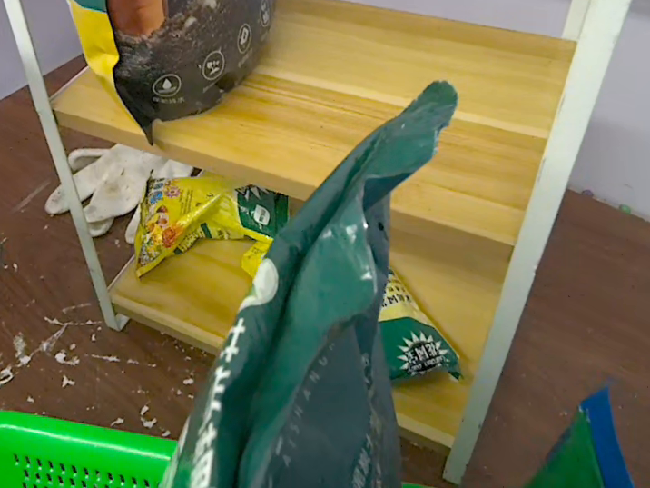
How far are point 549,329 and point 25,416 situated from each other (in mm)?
410

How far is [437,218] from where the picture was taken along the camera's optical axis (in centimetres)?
30.8

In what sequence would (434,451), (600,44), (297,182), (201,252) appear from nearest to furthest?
(600,44)
(297,182)
(434,451)
(201,252)

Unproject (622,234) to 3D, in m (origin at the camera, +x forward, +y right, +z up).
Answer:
(0.626, 0.273, 0.011)

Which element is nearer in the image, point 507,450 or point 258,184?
point 258,184

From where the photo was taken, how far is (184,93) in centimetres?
33.2

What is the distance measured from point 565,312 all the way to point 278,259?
1.594 ft

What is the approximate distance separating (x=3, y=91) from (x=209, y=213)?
1.509 ft

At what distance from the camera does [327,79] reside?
1.276 feet

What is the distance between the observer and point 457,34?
1.425 ft

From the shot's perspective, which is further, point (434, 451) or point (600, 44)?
point (434, 451)

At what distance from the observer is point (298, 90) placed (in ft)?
1.244

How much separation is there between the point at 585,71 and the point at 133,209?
446 millimetres

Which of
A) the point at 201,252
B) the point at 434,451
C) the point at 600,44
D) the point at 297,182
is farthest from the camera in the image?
the point at 201,252

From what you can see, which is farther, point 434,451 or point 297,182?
point 434,451

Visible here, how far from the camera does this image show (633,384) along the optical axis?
1.681 feet

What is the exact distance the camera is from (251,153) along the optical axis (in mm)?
336

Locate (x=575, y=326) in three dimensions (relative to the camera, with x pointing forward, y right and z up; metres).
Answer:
(0.546, 0.201, -0.062)

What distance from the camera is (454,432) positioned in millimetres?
434

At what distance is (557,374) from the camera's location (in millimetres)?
512

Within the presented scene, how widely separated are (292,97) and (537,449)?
0.957 ft

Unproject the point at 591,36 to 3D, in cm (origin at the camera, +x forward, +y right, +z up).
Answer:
(22.6, 9.0, 6.8)

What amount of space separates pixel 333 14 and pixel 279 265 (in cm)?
37.0
